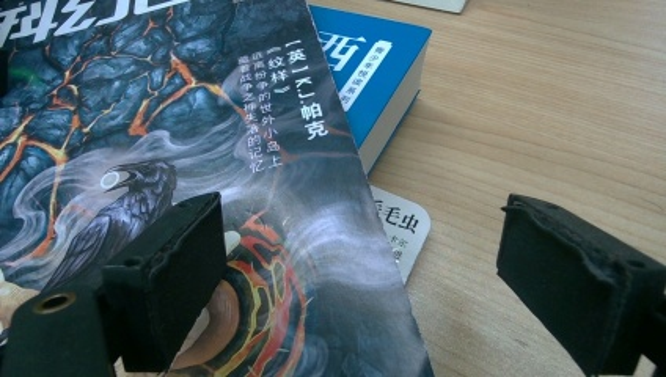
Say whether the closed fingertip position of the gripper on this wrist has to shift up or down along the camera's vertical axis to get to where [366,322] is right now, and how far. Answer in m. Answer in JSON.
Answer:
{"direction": "down", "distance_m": 0.027}

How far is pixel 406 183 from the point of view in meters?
0.165

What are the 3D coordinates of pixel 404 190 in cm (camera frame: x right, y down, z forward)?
(3.4, 0.1, 16.3)

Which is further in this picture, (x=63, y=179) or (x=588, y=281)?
(x=63, y=179)

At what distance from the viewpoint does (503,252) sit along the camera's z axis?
0.090 m

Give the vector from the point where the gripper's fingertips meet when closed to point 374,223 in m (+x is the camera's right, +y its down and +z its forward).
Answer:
(0.003, 0.004, -0.014)

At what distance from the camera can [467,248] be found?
0.145m

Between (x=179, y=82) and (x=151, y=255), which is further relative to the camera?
(x=179, y=82)

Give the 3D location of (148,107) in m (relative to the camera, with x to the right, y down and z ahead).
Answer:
(-0.075, -0.033, 0.138)

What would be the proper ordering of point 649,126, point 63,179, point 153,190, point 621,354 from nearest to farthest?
1. point 621,354
2. point 153,190
3. point 63,179
4. point 649,126

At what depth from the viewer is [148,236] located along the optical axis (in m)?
0.068

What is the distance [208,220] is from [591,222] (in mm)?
152

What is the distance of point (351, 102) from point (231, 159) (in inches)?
2.01

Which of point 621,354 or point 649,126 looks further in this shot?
point 649,126

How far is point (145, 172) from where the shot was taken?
4.75 inches

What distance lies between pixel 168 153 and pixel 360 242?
78 mm

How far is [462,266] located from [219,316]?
102 millimetres

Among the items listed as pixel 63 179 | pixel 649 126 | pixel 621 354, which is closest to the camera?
pixel 621 354

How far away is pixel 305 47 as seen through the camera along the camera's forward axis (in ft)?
0.468

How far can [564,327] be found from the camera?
7.1 centimetres

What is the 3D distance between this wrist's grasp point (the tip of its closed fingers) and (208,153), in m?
0.057

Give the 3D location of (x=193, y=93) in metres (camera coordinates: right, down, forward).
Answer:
(-0.056, -0.039, 0.139)

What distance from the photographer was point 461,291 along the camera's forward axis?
137mm

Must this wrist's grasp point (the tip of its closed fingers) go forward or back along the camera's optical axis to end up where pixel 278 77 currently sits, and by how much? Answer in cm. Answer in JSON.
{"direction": "forward", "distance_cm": 2.4}

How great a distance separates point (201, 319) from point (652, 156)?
19.5 centimetres

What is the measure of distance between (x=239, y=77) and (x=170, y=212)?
0.263 feet

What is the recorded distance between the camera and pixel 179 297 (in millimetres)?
67
